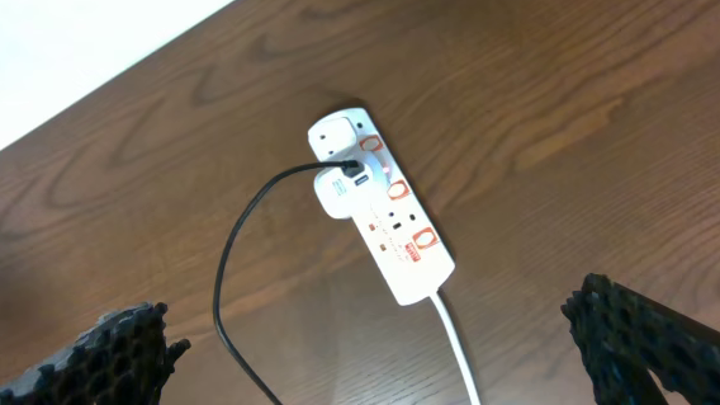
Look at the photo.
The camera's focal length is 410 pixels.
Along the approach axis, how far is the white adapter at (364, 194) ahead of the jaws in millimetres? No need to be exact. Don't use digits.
Two hundred seventy-two millimetres
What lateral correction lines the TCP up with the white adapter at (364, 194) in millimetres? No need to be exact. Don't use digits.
Eight millimetres right
